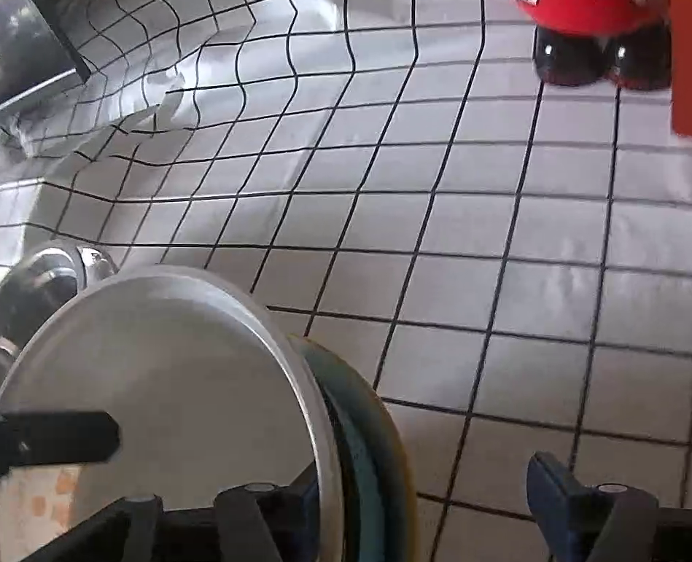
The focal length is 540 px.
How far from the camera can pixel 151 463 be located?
6.85 inches

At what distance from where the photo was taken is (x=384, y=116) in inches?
14.07

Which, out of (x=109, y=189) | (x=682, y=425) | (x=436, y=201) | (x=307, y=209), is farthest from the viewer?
(x=109, y=189)

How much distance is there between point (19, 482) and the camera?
179mm

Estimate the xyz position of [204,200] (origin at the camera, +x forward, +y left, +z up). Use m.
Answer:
(0.397, 0.107, 0.061)

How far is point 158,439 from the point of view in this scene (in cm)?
17.5

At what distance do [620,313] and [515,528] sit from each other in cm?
10.7

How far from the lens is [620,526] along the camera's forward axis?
0.071 m

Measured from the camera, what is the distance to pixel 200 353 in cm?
16.9

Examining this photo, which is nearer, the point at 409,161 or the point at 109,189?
the point at 409,161

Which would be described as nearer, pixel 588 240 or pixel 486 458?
pixel 486 458

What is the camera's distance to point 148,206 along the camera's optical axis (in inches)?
16.87

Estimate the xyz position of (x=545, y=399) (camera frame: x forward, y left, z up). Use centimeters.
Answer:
(21.9, -8.5, -5.1)

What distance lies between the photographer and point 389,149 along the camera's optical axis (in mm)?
338

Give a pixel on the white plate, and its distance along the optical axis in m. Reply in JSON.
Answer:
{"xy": [165, 398], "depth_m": 0.175}

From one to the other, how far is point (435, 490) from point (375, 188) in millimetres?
181

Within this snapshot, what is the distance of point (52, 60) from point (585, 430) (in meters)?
0.499

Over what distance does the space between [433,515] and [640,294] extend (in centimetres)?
13.7
